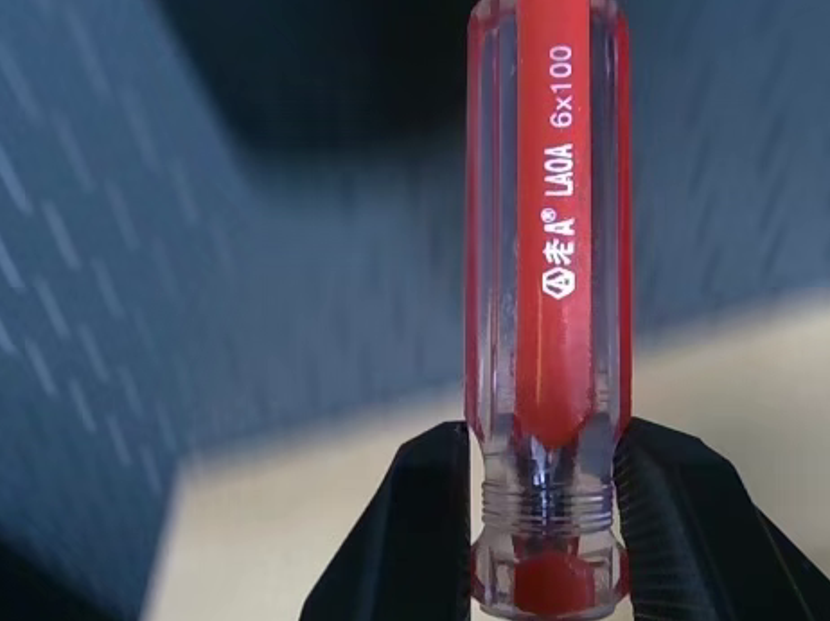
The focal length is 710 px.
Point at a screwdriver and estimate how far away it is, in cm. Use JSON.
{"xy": [547, 144], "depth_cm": 9.4}
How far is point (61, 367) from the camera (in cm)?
29.7
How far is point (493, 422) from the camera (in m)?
0.096
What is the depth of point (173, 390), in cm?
31.6
